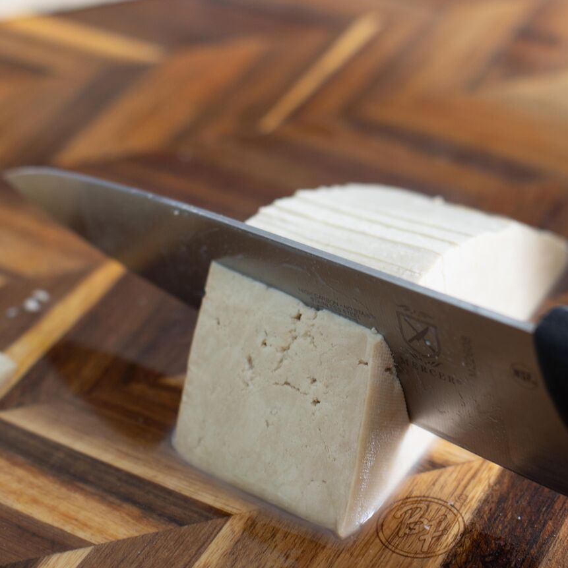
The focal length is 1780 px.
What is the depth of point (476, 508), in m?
0.567
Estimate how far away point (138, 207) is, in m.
0.609
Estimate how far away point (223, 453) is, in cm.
57.7
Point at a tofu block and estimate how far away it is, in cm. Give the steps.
Location: (331, 367)
Edge pixels: (218, 473), (473, 214)
Apparent size = √((473 − 218)² + (473 − 214)²) = 363 px
Real size ≈ 11.8 cm
Depth = focal length × real size / apparent size = 1780 × 11.8 / 363 = 57.9 cm
